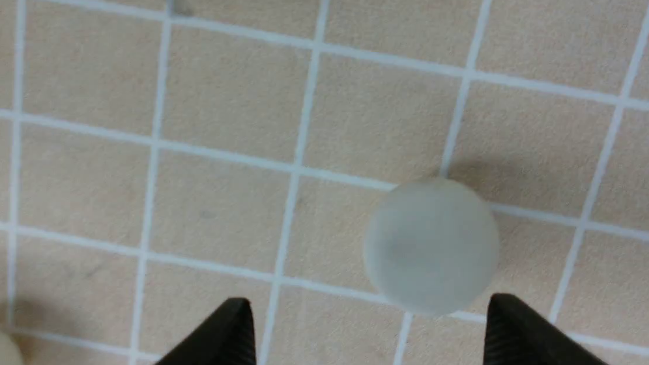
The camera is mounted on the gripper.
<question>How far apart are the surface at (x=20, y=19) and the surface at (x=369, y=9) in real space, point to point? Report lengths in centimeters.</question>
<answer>11.1 centimeters</answer>
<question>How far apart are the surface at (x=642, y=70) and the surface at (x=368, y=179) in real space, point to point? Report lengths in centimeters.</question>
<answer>9.0 centimeters</answer>
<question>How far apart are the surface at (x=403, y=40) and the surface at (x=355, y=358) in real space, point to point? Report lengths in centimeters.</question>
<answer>11.1 centimeters</answer>
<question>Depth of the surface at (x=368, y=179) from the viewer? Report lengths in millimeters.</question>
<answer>174 millimeters</answer>
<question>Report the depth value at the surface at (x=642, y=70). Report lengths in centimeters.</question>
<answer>15.8 centimeters</answer>
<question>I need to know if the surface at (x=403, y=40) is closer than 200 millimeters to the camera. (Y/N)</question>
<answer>Y</answer>
